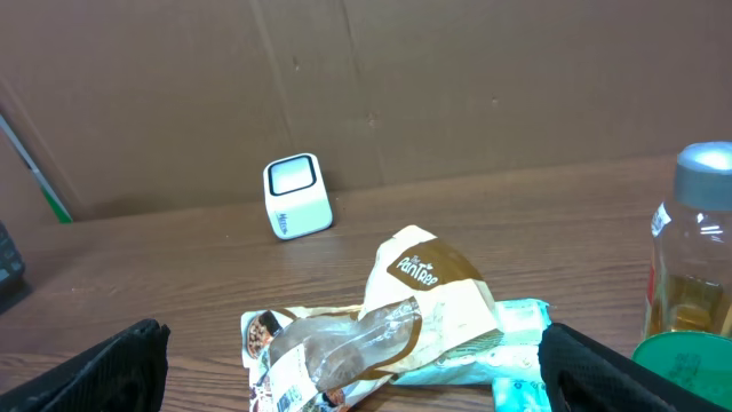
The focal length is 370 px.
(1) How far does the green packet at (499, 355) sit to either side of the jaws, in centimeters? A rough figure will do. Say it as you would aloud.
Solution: Ten centimetres to the right
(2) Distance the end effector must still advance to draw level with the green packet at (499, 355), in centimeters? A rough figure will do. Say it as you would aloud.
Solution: Twelve centimetres
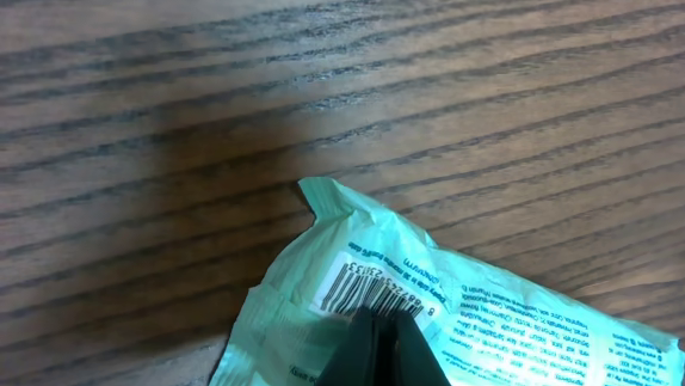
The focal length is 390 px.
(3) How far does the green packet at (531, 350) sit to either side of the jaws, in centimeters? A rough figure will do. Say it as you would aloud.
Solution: Four centimetres to the right
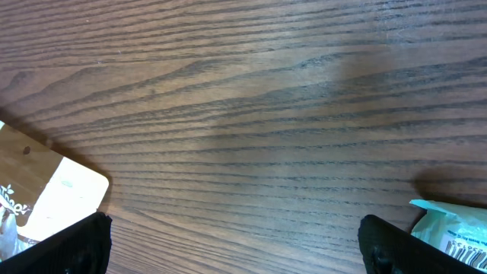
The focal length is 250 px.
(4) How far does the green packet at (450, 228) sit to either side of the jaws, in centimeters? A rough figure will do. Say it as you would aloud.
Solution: Nine centimetres to the right
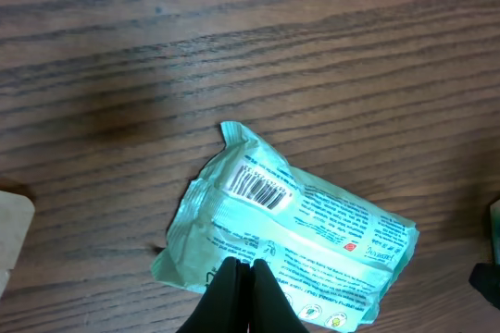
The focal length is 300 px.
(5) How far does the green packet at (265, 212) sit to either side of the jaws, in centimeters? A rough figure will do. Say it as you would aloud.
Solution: One centimetre to the right
